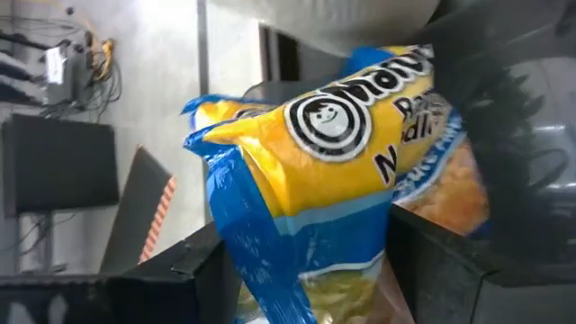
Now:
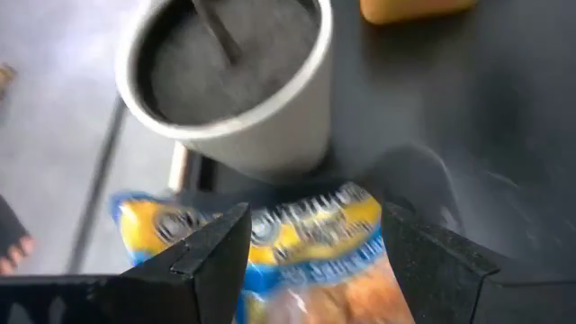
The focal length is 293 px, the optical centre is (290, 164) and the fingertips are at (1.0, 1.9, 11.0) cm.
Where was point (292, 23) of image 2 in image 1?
out of view
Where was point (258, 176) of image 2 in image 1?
[349, 46]
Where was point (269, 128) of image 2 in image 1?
out of view
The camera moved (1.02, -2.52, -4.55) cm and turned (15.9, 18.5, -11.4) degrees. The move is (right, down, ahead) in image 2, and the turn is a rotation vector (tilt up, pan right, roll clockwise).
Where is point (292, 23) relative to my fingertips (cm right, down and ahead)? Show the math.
In image 1: out of view, so can't triangulate
Depth by eye ≈ 17.7 cm
Right of the camera = (x - centre x) · depth / focal length = (292 - 290) · 17.7 / 293 = 0.1 cm
Down from the camera = (y - centre y) · depth / focal length = (23 - 164) · 17.7 / 293 = -8.5 cm
Offset = (right, down, depth) - fingertips = (0.1, -8.5, 17.7) - (1.0, 1.9, 11.0) = (-0.9, -10.4, 6.7) cm
Between the fingers? no
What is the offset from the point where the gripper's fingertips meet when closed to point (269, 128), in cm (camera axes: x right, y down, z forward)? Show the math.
In image 1: out of view, so can't triangulate
Depth by eye ≈ 14.9 cm
Right of the camera = (x - centre x) · depth / focal length = (269 - 290) · 14.9 / 293 = -1.1 cm
Down from the camera = (y - centre y) · depth / focal length = (128 - 164) · 14.9 / 293 = -1.8 cm
Offset = (right, down, depth) - fingertips = (-1.1, -1.8, 14.9) - (1.0, 1.9, 11.0) = (-2.1, -3.7, 3.9) cm
Between the fingers? no
